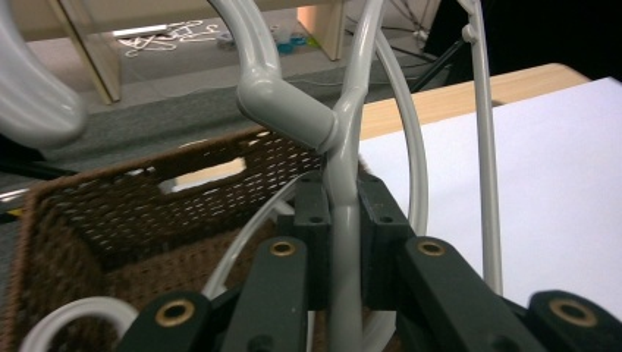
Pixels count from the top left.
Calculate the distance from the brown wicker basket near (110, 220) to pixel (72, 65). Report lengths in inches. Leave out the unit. 80.7
